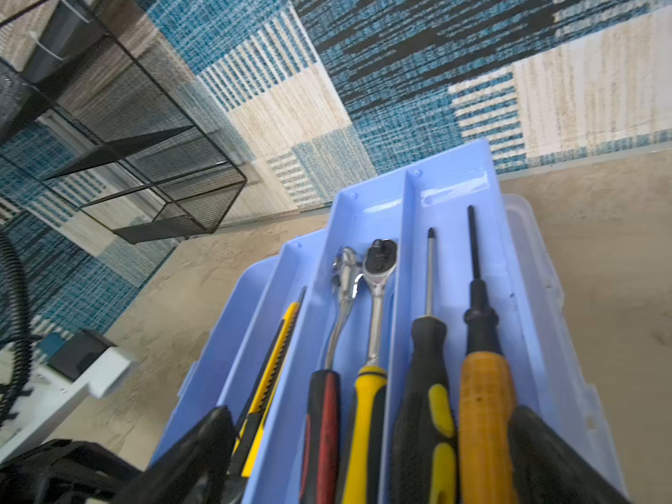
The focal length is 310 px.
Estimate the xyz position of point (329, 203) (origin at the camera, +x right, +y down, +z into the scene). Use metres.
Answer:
(-0.010, -0.084, 0.582)

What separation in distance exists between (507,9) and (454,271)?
0.272 m

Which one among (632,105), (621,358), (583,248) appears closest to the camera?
(621,358)

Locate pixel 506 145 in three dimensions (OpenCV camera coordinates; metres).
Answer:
(0.213, -0.124, 0.368)

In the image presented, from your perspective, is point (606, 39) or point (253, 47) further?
point (253, 47)

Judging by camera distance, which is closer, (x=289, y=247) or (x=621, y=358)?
(x=621, y=358)

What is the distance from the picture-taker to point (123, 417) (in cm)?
48.0

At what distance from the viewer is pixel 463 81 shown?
0.343 metres

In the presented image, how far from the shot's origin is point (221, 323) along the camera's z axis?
14.18 inches

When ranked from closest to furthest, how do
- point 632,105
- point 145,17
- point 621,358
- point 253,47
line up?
point 621,358, point 632,105, point 253,47, point 145,17

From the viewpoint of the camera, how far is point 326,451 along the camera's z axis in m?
0.132

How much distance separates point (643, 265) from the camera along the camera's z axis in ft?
0.707

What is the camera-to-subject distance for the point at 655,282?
20.5cm

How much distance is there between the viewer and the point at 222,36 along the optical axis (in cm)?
43.8

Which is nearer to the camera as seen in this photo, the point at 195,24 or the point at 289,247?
the point at 289,247

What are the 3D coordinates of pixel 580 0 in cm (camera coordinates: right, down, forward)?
(21.7, -20.9, 25.3)

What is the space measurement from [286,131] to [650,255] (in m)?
0.469

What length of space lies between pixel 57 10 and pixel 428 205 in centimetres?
54.8

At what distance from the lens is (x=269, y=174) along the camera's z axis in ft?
1.968

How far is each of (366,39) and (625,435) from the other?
1.333 feet

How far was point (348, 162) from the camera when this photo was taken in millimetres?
499

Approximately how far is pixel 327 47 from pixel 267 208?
1.138 ft

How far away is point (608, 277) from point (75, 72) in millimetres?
705
